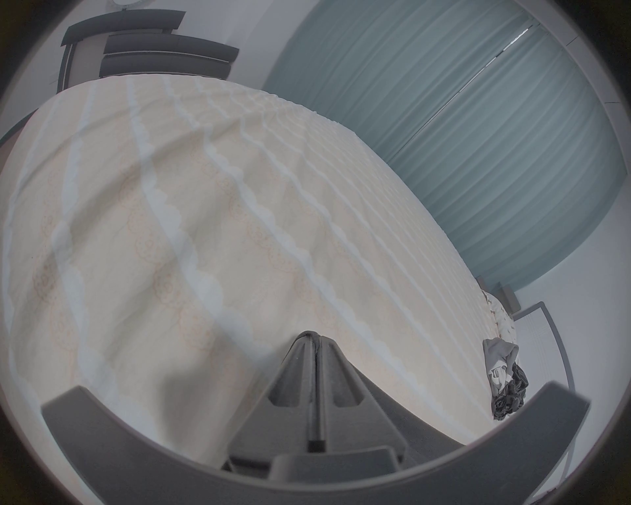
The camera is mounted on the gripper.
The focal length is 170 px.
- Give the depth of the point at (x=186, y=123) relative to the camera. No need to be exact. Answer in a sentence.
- The point at (x=186, y=123) has a depth from the camera of 16 centimeters.
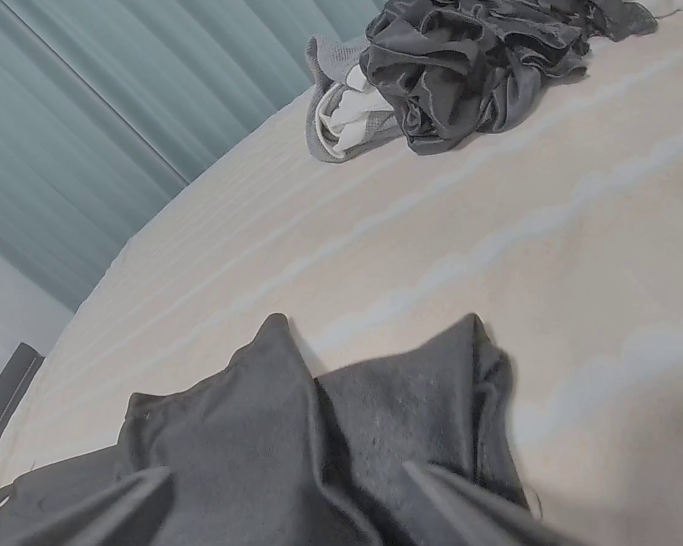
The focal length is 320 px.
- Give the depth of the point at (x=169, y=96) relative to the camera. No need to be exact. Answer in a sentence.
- The point at (x=169, y=96) has a depth from the camera of 124 centimeters.
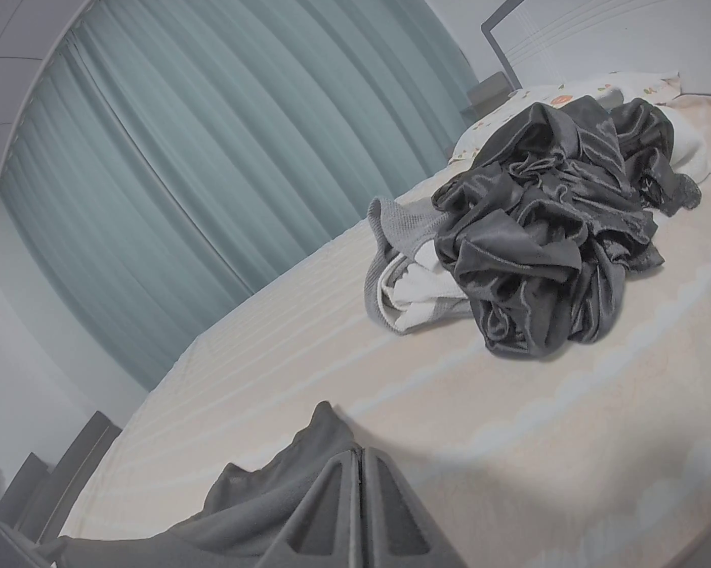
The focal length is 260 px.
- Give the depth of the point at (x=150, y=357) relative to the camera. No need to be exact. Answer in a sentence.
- The point at (x=150, y=357) has a depth from the camera of 172 centimeters.
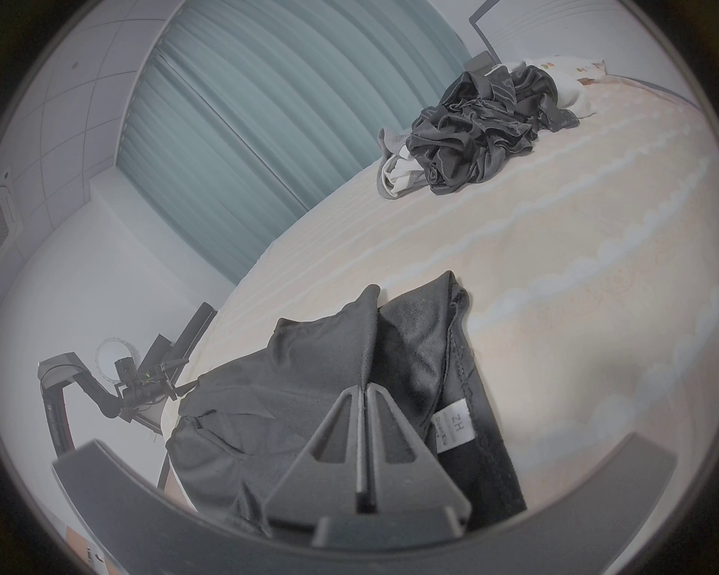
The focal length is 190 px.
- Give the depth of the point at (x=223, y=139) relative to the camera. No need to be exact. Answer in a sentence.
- The point at (x=223, y=139) has a depth from the camera of 116 centimeters.
